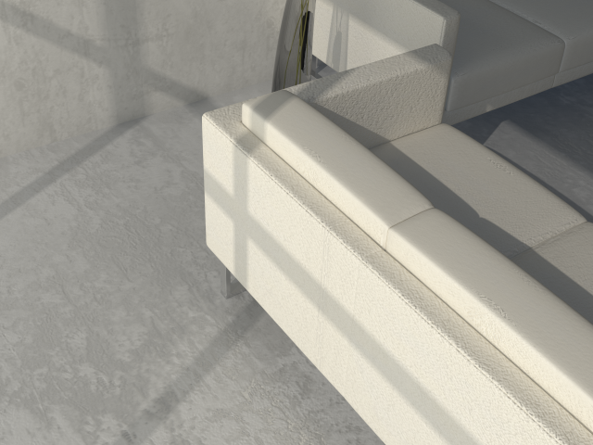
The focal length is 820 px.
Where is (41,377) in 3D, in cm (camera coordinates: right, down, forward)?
(-66, 40, 215)

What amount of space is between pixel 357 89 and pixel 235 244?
0.53 meters

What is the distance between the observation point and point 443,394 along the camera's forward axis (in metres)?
1.56

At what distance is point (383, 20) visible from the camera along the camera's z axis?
2.83 metres

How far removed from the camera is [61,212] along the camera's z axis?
2.68 metres

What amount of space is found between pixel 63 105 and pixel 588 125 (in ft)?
6.61

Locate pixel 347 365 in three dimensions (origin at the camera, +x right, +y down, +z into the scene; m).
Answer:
(0.12, 0.32, 1.86)

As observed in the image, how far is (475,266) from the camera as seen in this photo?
155 cm

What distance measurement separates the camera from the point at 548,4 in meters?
3.22

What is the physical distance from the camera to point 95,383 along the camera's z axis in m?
2.14

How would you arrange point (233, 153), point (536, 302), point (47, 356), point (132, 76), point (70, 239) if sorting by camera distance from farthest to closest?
point (132, 76) > point (70, 239) > point (47, 356) > point (233, 153) > point (536, 302)

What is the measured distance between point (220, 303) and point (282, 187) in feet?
2.12

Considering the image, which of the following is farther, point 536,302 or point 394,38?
point 394,38

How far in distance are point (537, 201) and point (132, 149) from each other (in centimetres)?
148

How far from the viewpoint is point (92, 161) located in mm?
2906

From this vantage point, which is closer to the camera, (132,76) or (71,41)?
(71,41)

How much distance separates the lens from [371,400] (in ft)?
5.96

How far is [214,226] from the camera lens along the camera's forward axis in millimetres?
2241

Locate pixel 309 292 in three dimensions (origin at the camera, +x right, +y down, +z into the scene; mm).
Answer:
(31, 161, 1891)

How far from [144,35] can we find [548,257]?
1679 mm

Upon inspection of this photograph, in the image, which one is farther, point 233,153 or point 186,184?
point 186,184

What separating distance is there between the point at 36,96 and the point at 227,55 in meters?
0.76

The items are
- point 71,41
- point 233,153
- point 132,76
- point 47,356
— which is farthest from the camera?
point 132,76
